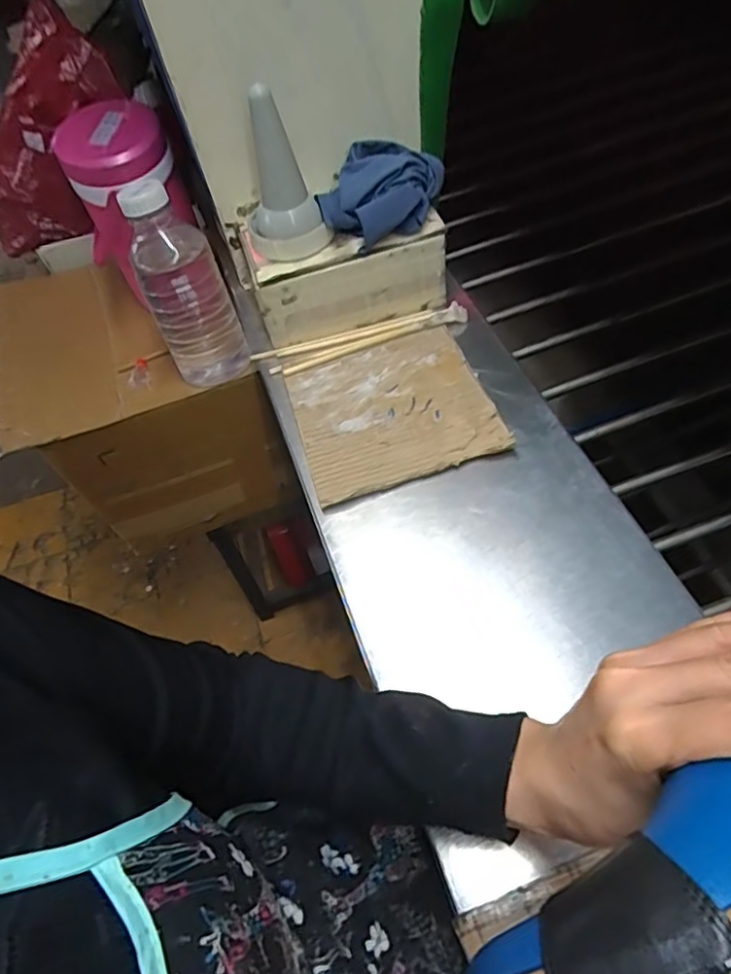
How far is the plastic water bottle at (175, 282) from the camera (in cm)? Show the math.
Edge pixels: (140, 181), (221, 384)
Physical size ≈ 24.6 cm
Size in the image = sqrt((221 - 140)^2 + (384 - 181)^2) = 219 px
Focal length ≈ 600 px
Distance = focal length * physical size / size in the image = 600 * 24.6 / 219 = 67.4 cm
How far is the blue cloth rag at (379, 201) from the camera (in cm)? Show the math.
Edge pixels: (421, 152), (365, 250)
Physical size ≈ 10.9 cm
Size in the image = sqrt((421 - 365)^2 + (250 - 152)^2) = 113 px
Distance = focal length * physical size / size in the image = 600 * 10.9 / 113 = 57.9 cm
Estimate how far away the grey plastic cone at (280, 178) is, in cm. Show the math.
Edge pixels: (251, 86), (322, 251)
Physical size ≈ 16.0 cm
Size in the image = sqrt((322 - 251)^2 + (251 - 86)^2) = 180 px
Distance = focal length * physical size / size in the image = 600 * 16.0 / 180 = 53.3 cm
